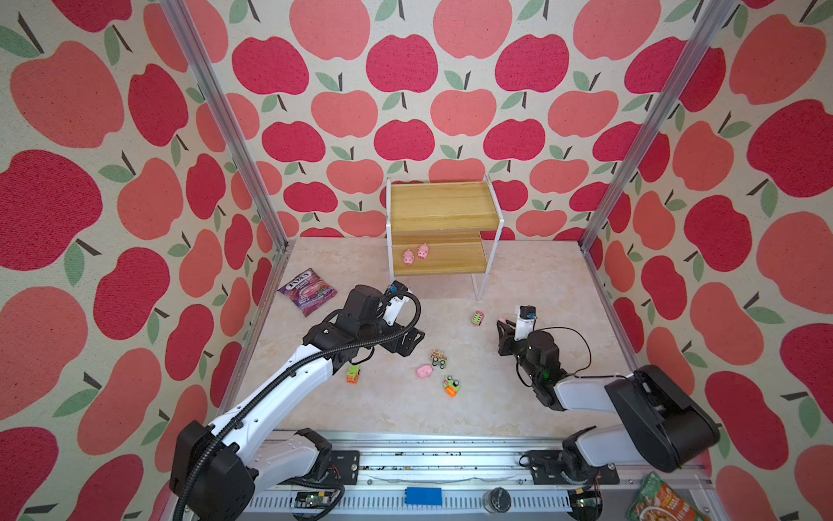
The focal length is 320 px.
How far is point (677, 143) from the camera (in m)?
0.838
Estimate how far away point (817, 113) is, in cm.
53.5
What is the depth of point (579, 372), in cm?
68.3
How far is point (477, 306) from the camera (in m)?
1.054
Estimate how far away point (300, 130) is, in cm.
93.9
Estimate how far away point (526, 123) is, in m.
0.942
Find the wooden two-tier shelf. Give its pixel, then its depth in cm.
(434, 227), 80.7 cm
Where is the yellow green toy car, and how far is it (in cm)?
(438, 358), 90.3 cm
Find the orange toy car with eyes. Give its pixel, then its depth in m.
(451, 386), 0.859 m
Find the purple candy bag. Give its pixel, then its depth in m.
(309, 291), 1.047 m
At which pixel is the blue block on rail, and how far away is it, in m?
(413, 496), 0.703 m
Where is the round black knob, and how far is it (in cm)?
(497, 500), 62.8 cm
